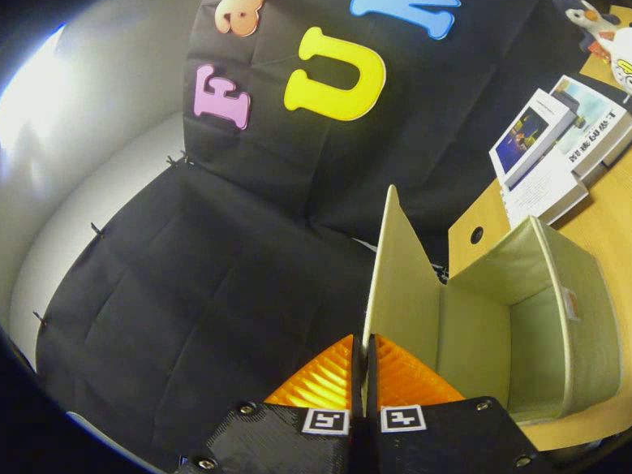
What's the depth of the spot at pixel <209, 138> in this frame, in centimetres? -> 107.0 centimetres
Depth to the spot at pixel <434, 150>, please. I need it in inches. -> 28.9 inches
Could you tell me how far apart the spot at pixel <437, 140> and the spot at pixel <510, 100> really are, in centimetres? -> 28.1 centimetres
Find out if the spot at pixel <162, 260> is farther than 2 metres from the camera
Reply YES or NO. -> NO
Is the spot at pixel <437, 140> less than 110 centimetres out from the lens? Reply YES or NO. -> YES
